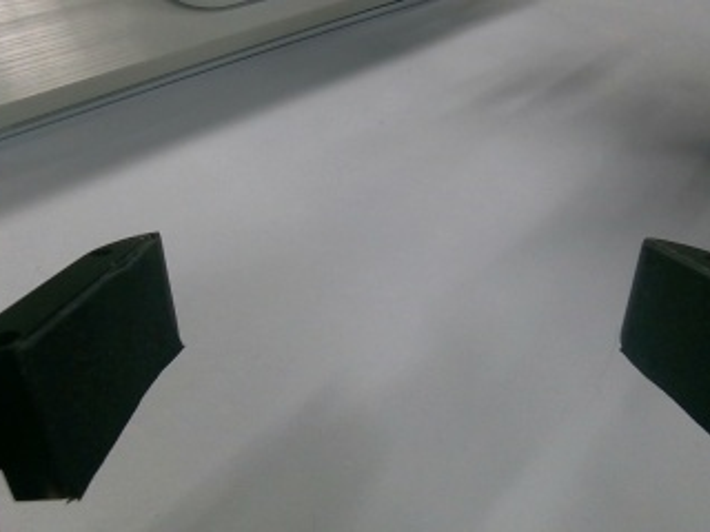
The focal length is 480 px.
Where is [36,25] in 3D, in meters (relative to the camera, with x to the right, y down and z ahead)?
(-0.154, -0.116, 0.235)

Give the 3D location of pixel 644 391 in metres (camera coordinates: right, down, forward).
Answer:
(0.095, 0.041, 0.155)

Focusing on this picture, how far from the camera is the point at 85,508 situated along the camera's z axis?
12.1cm

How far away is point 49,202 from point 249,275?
0.085 meters

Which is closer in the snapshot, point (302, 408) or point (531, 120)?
point (302, 408)

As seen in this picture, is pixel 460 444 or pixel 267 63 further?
pixel 267 63

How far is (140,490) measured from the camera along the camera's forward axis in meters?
0.124

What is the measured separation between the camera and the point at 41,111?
203mm

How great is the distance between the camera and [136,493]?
124mm

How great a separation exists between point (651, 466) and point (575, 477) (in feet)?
0.082

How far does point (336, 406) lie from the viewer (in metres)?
0.143

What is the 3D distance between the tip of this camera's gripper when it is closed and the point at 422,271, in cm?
6.9

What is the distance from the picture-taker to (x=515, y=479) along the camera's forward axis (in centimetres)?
13.4

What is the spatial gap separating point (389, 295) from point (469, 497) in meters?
0.069

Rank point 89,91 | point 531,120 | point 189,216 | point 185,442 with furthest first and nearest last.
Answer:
point 531,120 > point 89,91 > point 189,216 > point 185,442

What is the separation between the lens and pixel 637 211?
0.211m

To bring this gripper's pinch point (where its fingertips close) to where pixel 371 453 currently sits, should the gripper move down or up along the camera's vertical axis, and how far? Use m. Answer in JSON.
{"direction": "down", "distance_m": 0.051}

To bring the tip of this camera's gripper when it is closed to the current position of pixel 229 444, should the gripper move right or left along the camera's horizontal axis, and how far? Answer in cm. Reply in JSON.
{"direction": "left", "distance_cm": 4.7}

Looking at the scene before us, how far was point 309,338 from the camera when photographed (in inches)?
6.20

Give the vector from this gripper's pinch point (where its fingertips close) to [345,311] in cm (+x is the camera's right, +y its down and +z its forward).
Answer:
(-1.6, 1.3, 5.4)

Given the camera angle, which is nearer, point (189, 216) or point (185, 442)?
point (185, 442)

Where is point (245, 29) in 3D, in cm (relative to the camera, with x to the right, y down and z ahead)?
(-5.6, -12.1, 24.8)

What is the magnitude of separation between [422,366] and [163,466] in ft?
0.262

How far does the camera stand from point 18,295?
158mm

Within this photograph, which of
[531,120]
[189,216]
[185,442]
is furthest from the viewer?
[531,120]

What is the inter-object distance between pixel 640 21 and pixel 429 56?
7.06 inches

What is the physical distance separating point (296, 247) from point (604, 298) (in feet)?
0.386
